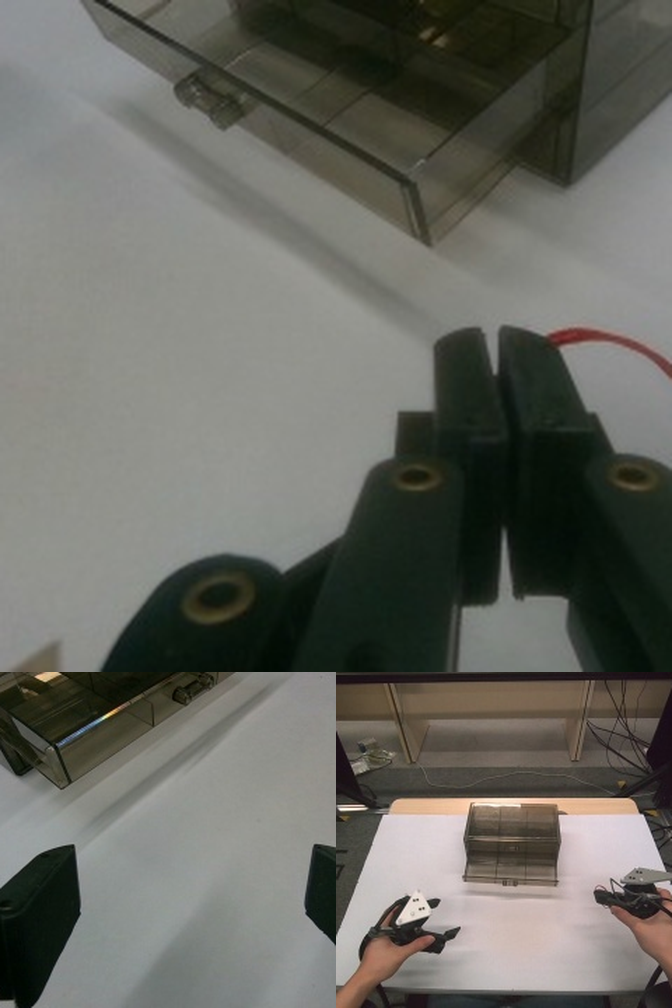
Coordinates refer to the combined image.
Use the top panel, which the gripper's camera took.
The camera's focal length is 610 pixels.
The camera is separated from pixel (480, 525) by 7.6 cm.
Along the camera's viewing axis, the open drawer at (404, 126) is 29.1 cm out.
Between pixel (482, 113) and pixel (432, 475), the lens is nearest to pixel (432, 475).
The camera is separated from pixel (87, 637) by 19.0 cm.
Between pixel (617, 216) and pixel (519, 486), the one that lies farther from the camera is pixel (617, 216).
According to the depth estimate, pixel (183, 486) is 21.1 cm from the camera.
